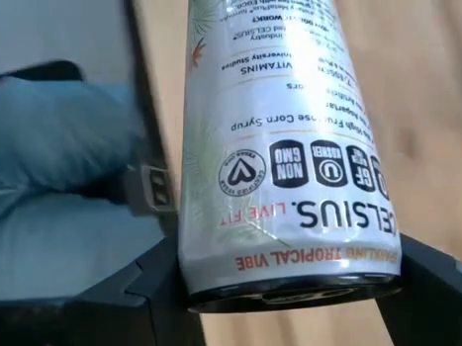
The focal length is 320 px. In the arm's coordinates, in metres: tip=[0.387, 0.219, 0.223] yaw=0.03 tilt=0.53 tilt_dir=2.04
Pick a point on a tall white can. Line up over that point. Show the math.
Tall white can: pixel (290, 246)
Spot straight below the gripper: (291, 234)
Offset right in the image: about 0.006 m
Offset up in the image: about 0.000 m
Image right, in the arm's axes = (cos(yaw), sin(yaw)) = (cos(0.03), sin(0.03)) = (1.000, 0.030)
Image up, in the arm's axes = (-sin(yaw), cos(yaw)) = (-0.030, 1.000)
Move = offset right * image right + offset up * image up = 0.006 * (1.000, 0.030) + 0.000 * (-0.030, 1.000) = (0.006, 0.000) m
Goal = tip + move = (0.387, 0.219) + (0.006, 0.000) = (0.393, 0.219) m
Distance to move = sqrt(0.006^2 + 0.000^2) = 0.006 m
Lined up already (within 0.02 m)? 0.006 < 0.02, so yes
